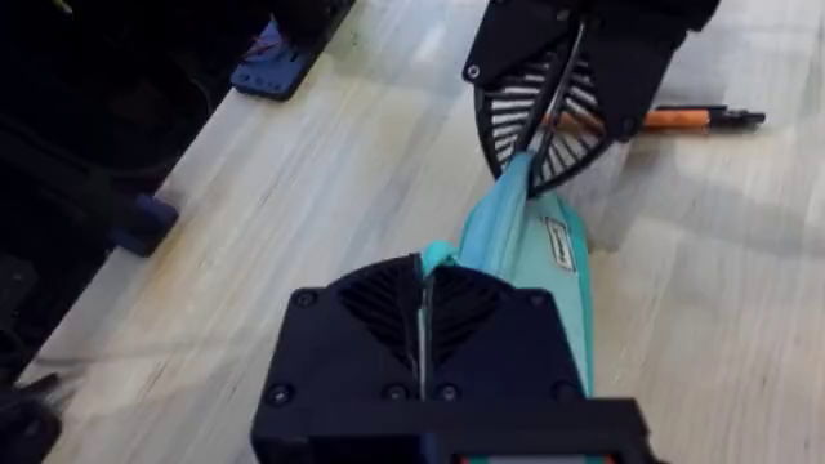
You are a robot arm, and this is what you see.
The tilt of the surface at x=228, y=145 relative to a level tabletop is 0°.
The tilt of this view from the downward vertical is 29°.
